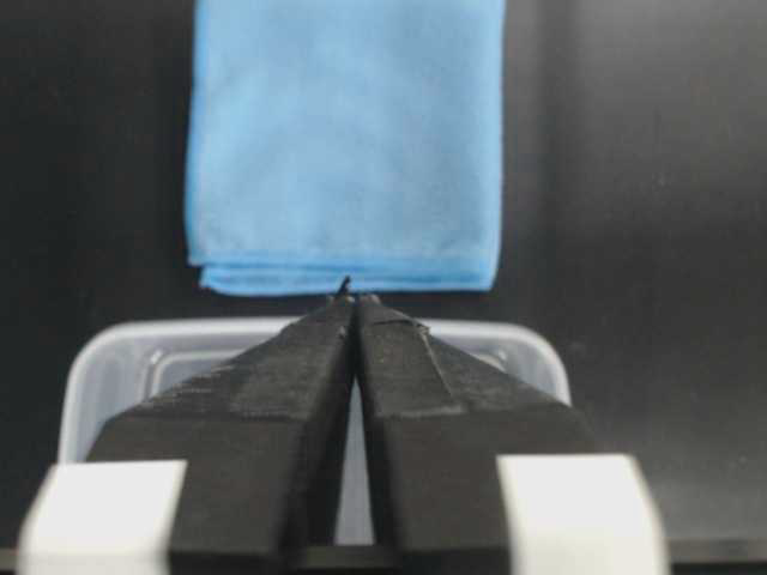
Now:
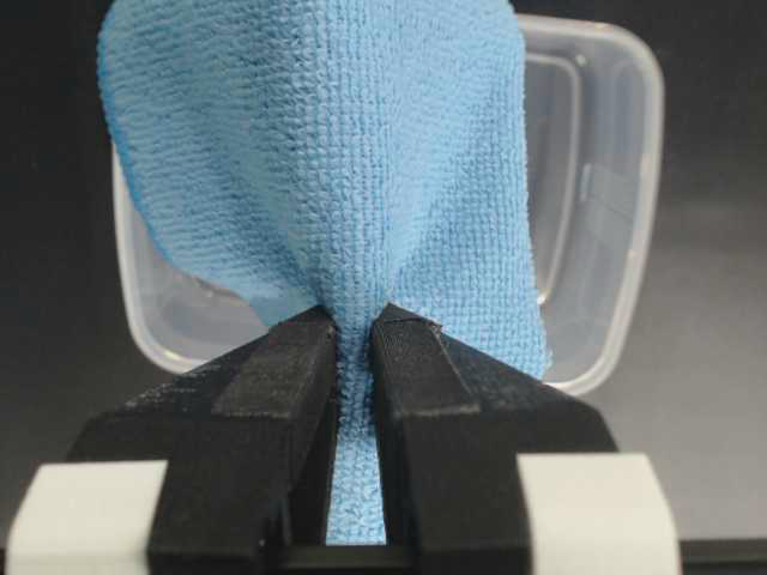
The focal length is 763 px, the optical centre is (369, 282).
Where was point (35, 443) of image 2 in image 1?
out of view
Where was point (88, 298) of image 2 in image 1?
out of view
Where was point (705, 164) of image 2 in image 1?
[633, 439]
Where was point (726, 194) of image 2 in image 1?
[661, 467]
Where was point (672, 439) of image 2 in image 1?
out of view
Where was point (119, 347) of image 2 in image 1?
out of view
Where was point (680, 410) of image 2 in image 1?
out of view
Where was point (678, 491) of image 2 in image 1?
out of view
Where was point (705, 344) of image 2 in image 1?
out of view
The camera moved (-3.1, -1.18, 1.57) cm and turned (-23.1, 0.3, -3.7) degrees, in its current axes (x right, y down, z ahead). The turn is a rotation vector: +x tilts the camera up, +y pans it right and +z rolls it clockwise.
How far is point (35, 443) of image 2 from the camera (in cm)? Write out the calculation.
Same point in image 1: out of view, so can't triangulate
Depth ≈ 38.2 cm
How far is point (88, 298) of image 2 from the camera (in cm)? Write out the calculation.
Same point in image 1: out of view, so can't triangulate
Depth ≈ 36.1 cm
